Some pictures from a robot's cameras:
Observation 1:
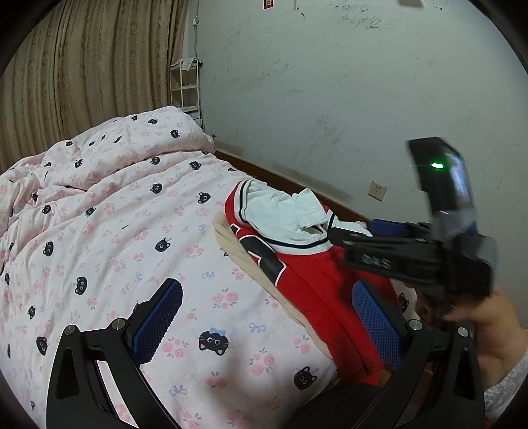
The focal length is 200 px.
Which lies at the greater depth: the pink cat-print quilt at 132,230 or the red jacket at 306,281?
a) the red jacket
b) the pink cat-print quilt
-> b
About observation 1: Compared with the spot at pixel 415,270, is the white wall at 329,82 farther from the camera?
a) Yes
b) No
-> a
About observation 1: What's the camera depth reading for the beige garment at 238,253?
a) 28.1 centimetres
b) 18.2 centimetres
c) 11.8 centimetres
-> a
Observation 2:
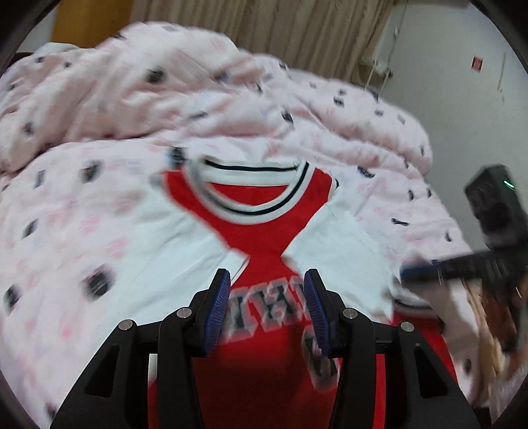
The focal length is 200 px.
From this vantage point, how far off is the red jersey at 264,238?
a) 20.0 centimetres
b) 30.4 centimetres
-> a
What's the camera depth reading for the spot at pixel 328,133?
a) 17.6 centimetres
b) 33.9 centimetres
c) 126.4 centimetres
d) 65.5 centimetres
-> b
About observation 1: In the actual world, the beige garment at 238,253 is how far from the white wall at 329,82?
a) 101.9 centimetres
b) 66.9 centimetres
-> a
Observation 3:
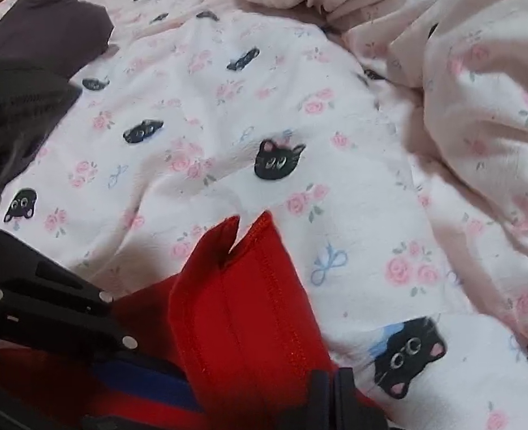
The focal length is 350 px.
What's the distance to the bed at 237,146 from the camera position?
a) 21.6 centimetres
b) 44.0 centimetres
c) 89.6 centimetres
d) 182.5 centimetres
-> a
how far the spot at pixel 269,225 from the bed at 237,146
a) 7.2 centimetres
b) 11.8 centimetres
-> a
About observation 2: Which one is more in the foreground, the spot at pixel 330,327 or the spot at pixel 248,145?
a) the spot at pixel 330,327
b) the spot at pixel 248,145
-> a
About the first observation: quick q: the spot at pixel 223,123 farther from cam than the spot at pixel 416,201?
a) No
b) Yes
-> b
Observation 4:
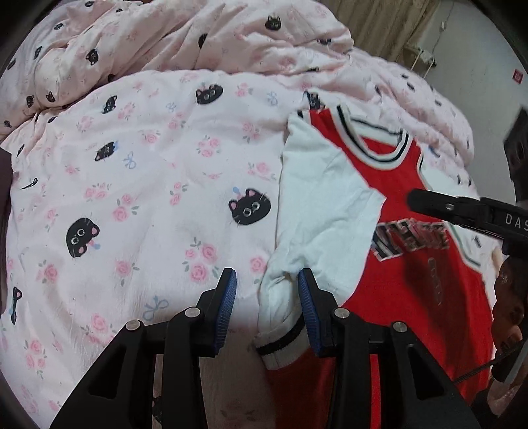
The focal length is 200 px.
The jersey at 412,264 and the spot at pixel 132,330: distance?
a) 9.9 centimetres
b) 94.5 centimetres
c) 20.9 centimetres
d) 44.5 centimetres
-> c
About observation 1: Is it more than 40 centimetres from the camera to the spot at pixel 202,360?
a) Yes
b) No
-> b
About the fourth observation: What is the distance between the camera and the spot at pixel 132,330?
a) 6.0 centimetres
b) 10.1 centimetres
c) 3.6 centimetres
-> a
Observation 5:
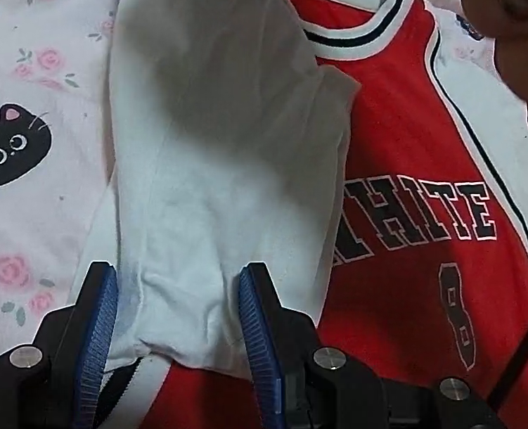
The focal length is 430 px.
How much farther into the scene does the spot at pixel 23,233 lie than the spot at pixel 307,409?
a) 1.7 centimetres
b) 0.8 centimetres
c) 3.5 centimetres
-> c
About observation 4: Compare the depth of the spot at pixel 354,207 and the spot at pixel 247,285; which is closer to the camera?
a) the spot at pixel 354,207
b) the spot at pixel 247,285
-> b
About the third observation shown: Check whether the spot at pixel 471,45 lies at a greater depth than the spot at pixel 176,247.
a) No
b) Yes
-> a
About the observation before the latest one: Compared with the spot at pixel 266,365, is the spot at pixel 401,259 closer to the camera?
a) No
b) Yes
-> a
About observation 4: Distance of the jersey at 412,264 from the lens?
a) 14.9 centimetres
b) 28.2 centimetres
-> a
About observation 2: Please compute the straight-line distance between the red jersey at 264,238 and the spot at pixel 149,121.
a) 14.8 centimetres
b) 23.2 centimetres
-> b
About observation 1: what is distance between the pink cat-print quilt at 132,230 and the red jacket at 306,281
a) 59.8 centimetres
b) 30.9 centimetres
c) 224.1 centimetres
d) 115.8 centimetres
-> b
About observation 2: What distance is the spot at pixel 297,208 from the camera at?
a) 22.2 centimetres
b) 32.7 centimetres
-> a
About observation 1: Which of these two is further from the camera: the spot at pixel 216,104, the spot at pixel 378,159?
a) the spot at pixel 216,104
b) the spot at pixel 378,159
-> a
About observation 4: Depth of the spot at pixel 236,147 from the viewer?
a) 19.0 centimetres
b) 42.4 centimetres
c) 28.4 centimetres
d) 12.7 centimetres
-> a
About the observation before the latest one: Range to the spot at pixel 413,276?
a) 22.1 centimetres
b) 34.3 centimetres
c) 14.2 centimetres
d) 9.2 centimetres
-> c
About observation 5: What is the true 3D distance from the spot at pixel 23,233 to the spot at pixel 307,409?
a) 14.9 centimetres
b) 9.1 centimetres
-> b
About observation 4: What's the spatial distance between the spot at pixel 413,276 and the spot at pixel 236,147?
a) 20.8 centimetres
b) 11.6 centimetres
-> a
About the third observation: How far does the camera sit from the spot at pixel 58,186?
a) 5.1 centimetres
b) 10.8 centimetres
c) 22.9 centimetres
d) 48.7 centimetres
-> c
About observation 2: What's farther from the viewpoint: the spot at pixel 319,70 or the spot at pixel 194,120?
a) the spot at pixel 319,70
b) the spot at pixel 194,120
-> a
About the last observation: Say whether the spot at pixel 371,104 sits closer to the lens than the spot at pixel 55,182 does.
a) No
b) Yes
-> a
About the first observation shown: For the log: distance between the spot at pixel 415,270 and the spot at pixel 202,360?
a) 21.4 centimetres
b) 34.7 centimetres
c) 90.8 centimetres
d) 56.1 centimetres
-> a
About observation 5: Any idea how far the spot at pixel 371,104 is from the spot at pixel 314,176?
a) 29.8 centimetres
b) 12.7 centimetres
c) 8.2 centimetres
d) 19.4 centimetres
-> c
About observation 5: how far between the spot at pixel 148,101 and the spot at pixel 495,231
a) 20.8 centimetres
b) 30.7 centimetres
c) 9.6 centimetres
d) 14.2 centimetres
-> a
